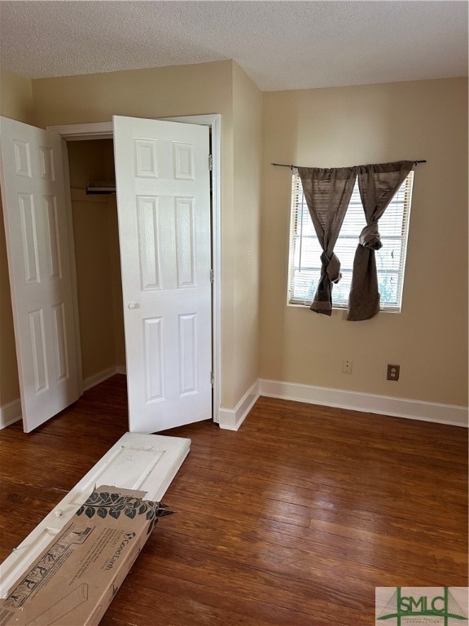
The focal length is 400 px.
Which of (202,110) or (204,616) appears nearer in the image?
(204,616)

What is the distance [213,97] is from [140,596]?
2.76 metres

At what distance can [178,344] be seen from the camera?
2889 millimetres

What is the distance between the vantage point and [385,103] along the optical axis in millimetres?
2939

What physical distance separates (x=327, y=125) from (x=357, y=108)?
0.23 meters

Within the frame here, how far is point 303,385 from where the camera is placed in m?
3.52

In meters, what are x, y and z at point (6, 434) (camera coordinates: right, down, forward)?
(-1.64, 0.87, 2.92)

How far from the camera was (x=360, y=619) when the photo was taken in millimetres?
1582

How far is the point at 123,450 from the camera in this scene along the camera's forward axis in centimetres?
259

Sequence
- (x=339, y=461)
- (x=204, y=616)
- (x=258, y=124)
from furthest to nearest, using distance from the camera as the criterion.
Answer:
(x=258, y=124)
(x=339, y=461)
(x=204, y=616)

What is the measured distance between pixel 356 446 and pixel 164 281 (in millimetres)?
1753

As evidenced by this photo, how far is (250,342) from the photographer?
3324mm

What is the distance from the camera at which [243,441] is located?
113 inches

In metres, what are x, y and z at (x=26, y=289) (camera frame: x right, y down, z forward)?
(-1.45, -0.16, 2.81)

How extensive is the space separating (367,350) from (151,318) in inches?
69.1

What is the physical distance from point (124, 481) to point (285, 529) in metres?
0.92

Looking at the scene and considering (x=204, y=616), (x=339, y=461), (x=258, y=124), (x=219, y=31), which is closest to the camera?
(x=204, y=616)

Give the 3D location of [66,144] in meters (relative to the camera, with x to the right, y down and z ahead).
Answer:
(-1.31, -1.31, 3.14)

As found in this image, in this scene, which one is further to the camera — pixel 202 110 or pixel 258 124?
pixel 258 124

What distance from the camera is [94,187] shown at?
3545mm

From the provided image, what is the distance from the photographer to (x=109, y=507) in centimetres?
200

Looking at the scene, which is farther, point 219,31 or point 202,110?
point 202,110

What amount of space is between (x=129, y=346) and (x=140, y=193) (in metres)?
1.00
